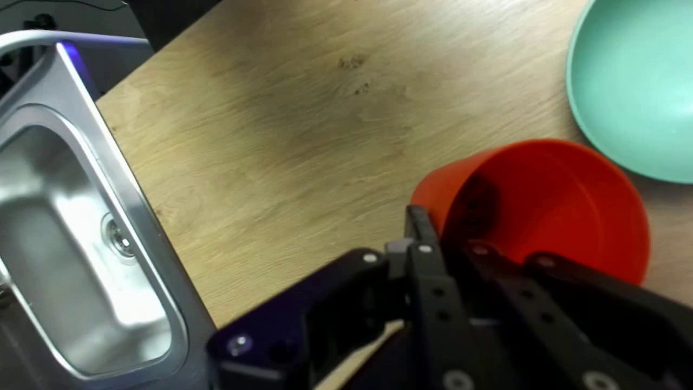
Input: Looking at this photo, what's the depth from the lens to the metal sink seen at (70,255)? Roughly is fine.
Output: 67 centimeters
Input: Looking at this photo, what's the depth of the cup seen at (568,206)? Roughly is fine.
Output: 19 centimeters
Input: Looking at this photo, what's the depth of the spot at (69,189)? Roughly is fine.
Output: 63 centimeters
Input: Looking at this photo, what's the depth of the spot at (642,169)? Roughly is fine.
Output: 27 centimeters
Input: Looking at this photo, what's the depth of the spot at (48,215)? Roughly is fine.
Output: 67 centimeters
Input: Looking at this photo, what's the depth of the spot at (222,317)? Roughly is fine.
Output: 55 centimeters
